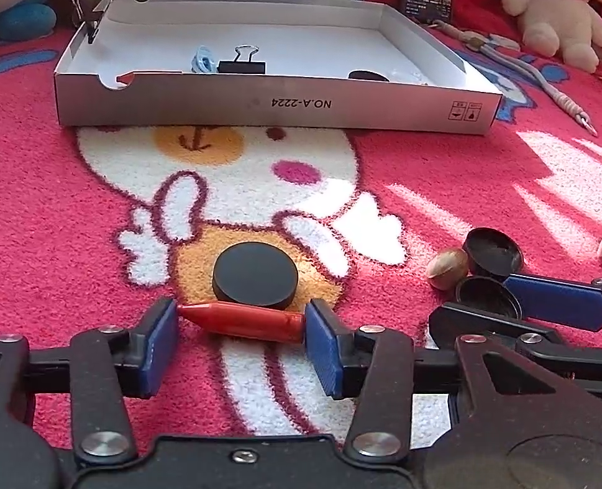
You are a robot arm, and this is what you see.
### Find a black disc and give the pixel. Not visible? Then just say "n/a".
(255, 275)

